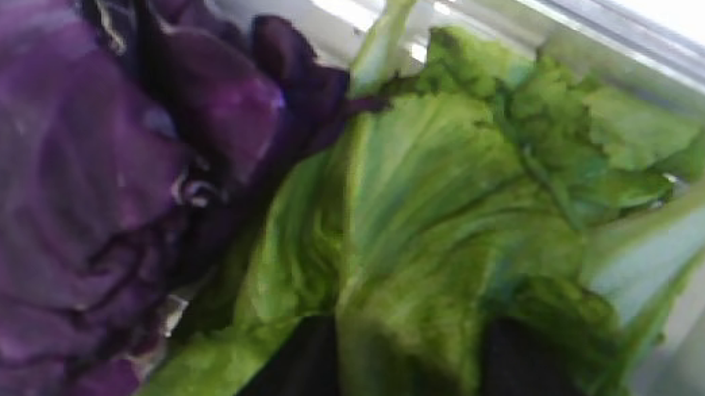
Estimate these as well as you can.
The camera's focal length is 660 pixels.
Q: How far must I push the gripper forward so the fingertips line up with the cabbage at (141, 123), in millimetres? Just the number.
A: 6
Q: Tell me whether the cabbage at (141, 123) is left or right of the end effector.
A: left
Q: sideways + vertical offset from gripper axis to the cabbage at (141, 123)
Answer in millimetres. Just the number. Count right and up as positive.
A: (-44, 44)
